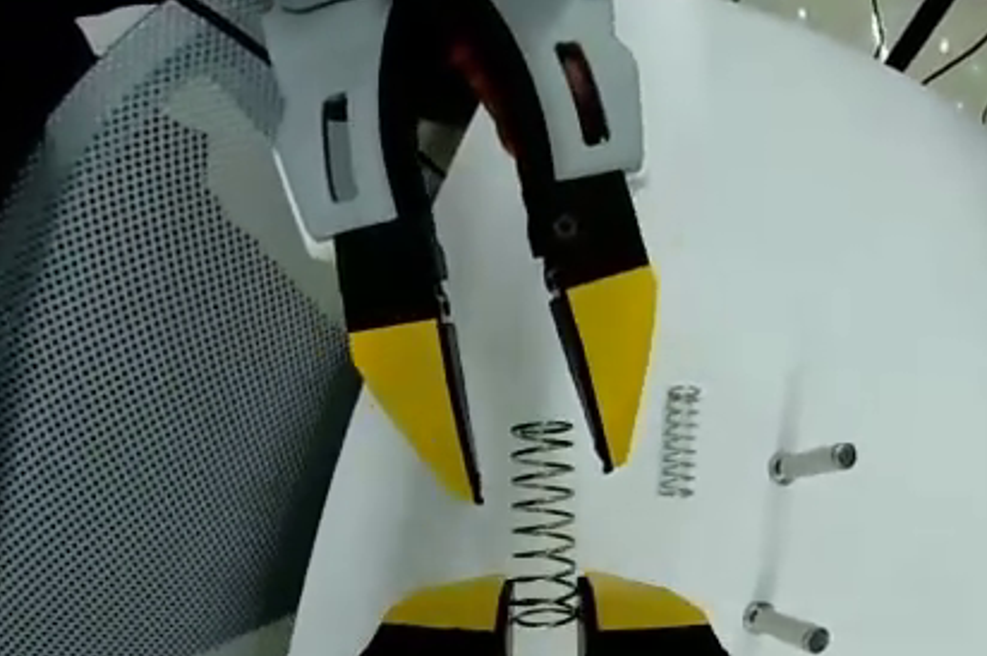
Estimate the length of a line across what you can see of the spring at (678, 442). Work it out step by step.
Actual size ≈ 5.4 cm
Endpoints: (676, 497), (682, 387)
Size in pixels = √((682 - 676)² + (497 - 387)²) = 110 px
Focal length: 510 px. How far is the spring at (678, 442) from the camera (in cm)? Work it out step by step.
Distance = focal length × actual size / size in pixels = 510 × 5.4 / 110 = 25.0 cm
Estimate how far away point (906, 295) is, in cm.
26.1
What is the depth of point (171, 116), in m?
0.144
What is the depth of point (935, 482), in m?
0.226
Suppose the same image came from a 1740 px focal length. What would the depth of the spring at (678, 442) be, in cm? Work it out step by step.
Distance = focal length × actual size / size in pixels = 1740 × 5.4 / 110 = 85.4 cm
